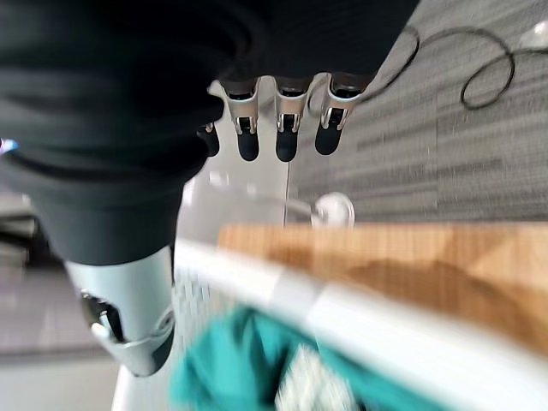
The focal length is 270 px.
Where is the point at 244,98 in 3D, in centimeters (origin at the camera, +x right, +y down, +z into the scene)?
(-0.9, -6.1, 13.8)

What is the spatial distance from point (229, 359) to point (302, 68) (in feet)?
0.513

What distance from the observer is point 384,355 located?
10.6 cm

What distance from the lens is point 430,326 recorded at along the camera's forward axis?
0.100 m

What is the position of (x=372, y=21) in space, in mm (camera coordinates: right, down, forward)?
(28, -50, 68)

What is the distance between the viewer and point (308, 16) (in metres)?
0.062

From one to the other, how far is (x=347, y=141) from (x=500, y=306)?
654 millimetres

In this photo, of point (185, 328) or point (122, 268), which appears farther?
point (185, 328)

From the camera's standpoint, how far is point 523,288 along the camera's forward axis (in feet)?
0.451

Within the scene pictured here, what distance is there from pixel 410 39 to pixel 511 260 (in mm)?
736

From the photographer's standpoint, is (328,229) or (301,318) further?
(328,229)

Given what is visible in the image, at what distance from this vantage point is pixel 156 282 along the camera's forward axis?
0.064 metres

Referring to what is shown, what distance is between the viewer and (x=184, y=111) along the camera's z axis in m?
0.051

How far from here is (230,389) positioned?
16.0cm

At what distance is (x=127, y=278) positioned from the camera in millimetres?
58

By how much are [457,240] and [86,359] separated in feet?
1.112

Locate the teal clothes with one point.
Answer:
(230,360)
